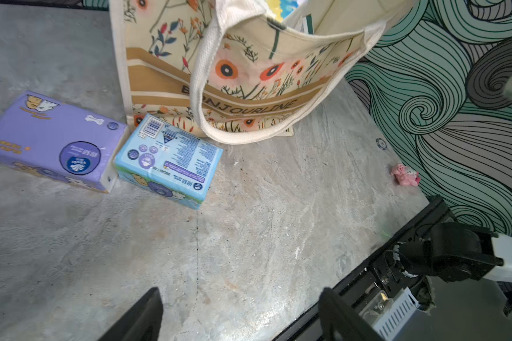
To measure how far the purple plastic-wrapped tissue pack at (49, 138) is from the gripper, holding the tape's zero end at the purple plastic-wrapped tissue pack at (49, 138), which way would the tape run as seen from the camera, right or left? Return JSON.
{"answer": "right"}

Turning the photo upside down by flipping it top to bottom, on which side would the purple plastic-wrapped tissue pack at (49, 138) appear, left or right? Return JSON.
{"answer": "left"}

